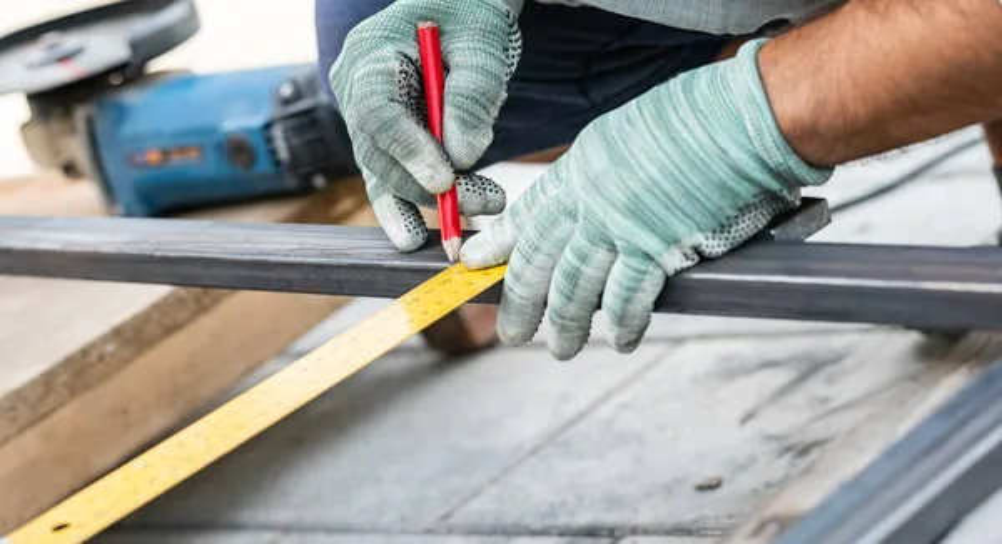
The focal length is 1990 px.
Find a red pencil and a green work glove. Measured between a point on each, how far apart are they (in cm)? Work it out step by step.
Red pencil: at (436, 129), depth ≈ 112.7 cm
Green work glove: at (642, 207), depth ≈ 104.3 cm
Offset across the image ≈ 12.0 cm
Depth offset = 112.7 − 104.3 = 8.4 cm
Total distance = √(offset across the image² + depth offset²) = √(12.0² + 8.4²) = 14.6 cm
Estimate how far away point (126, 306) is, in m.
1.507
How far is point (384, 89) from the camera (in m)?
1.115
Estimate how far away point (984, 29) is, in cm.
97.5
